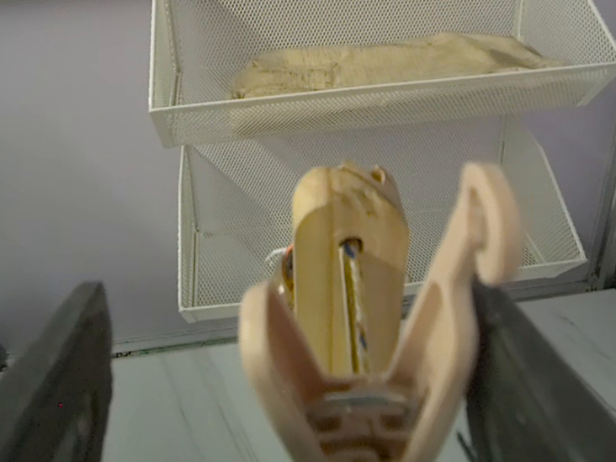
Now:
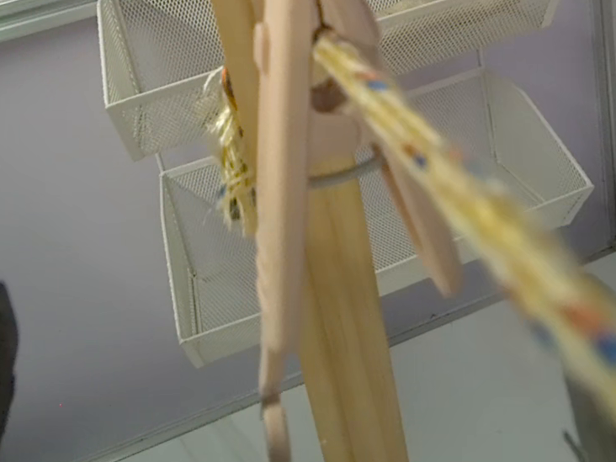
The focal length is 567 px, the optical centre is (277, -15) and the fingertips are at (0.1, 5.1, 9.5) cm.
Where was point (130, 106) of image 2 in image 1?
[172, 112]
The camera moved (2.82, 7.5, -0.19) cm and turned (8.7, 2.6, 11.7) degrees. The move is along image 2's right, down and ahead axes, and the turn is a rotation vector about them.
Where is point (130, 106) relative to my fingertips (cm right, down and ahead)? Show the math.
Same point in image 1: (172, 112)
Lens distortion: small
Corrected for the turn = (172, 112) rotated by (-8.7, -2.6, -11.7) degrees = (178, 230)
Parallax in y = 230 - 106 = 124 px
Pixels from centre = 230 - (-15) = 245 px
Depth = (focal length × move down - pixels from centre × move ahead) / parallax = (567 × 7.5 - 245 × (-0.19)) / 124 = (4252.5 - (-46.55)) / 124 = 4299.05 / 124 = 34.7 cm
Right of the camera ≈ -9.0 cm
Down from the camera ≈ 6.9 cm
From the fingertips = (right, down, depth) - fingertips = (-9.0, 6.9, 34.7) - (0.1, 5.1, 9.5) = (-9.1, 1.8, 25.2) cm
Between the fingers? no
